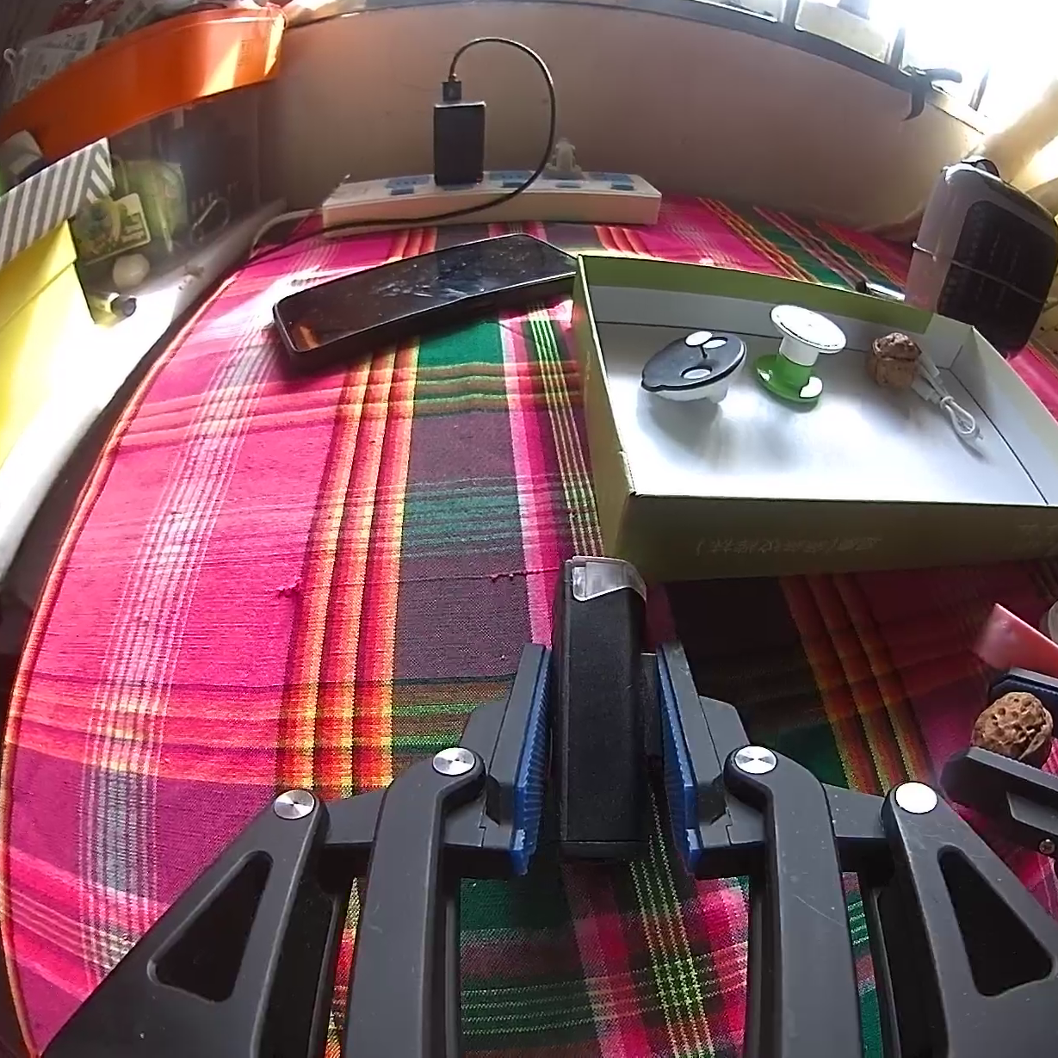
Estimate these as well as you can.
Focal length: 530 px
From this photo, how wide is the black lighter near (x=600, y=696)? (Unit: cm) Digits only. 1.7
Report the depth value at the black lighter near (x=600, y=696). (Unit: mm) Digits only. 101
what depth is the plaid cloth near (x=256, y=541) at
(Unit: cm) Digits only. 14.4
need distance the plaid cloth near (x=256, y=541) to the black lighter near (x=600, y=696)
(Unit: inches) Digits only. 4.8
